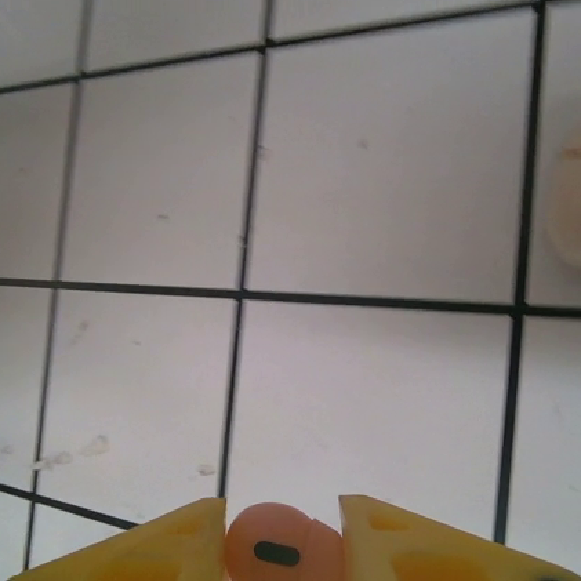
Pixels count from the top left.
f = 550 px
**Measure the width of the tile at x=384, y=159 from the image.**
Approx. 9.4 centimetres

**What distance separates the tile at x=384, y=159 from the camera?**
Approx. 19.3 centimetres

